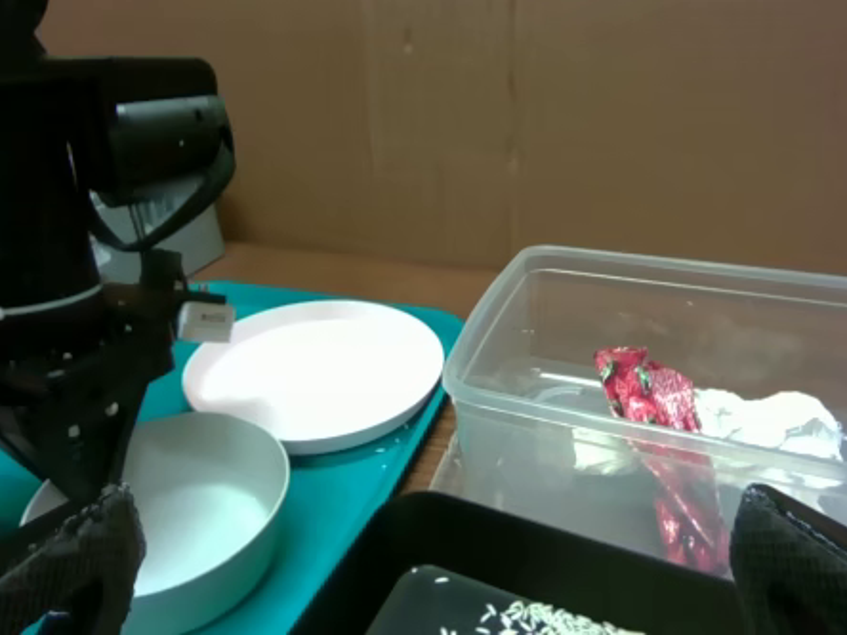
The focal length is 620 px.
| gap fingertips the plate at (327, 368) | 0.384m |
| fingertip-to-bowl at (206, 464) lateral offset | Left 0.128m |
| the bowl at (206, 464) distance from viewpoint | 0.344m |
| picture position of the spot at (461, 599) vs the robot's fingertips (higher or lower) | Lower |
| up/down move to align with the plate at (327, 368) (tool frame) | Down 0.179m |
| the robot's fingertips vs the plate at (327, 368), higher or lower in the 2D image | Lower |
